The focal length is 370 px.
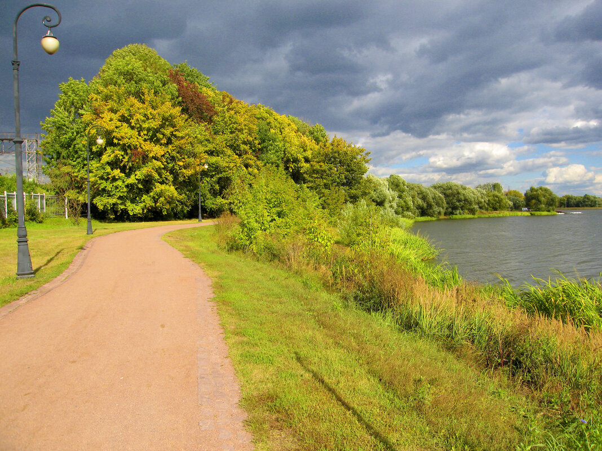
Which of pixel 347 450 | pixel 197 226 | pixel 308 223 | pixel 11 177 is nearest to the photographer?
pixel 347 450

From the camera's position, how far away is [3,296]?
772 centimetres

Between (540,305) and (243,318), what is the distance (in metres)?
6.79

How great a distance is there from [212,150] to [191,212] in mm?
7918

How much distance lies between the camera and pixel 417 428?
3.36m

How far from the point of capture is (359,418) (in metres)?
3.47

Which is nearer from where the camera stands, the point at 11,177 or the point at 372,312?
the point at 372,312

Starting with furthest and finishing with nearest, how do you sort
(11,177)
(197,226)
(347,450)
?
(11,177), (197,226), (347,450)

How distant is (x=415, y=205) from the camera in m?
64.3

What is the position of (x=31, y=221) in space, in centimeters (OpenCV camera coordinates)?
(-1906, -28, 2600)

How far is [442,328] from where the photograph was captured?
696 cm

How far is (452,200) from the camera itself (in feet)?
243

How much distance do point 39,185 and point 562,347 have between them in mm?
37719

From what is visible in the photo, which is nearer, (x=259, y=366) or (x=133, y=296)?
(x=259, y=366)

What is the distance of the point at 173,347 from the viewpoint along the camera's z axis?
5285 mm

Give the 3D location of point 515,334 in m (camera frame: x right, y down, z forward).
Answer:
(3.65, 1.86, 6.25)

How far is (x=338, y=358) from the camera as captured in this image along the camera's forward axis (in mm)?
4844

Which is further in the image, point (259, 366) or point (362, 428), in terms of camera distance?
point (259, 366)

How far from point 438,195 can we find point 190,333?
70166 mm

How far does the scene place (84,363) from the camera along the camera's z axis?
4703 millimetres

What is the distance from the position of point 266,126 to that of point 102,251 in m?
32.8

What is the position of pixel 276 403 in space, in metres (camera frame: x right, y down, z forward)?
(-0.25, 1.79, 3.68)

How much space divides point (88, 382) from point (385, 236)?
39.9 feet
